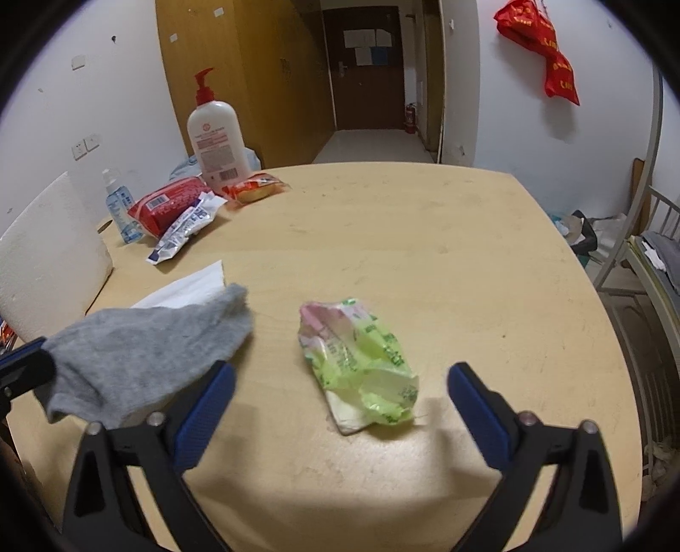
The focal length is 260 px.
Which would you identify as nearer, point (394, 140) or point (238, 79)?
point (238, 79)

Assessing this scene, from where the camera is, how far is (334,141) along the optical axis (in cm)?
299.6

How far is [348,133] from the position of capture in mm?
3270

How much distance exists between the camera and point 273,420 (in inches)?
5.14

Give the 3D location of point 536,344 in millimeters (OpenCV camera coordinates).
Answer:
(136, 38, 141)

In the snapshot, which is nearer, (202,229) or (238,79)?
(202,229)

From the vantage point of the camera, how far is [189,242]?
0.271 m

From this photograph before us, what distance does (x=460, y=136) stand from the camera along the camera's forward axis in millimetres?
1337

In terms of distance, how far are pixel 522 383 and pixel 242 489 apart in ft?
0.573

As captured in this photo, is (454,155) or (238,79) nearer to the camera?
(238,79)

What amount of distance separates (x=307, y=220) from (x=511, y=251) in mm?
209

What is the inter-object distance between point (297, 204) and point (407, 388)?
0.246m

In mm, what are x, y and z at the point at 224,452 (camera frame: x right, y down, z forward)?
(-67, 93, 117)

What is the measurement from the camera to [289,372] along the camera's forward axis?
152 mm

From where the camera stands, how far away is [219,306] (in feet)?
0.491

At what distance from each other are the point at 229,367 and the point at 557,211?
1.933m

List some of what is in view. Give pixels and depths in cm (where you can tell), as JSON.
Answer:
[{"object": "small spray bottle", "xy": [121, 208]}, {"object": "red pouch", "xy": [170, 204], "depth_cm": 27.4}, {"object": "crumpled green packet", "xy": [361, 361], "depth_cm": 12.7}, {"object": "pump bottle", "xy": [217, 136], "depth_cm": 28.6}]

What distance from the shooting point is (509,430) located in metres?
0.060
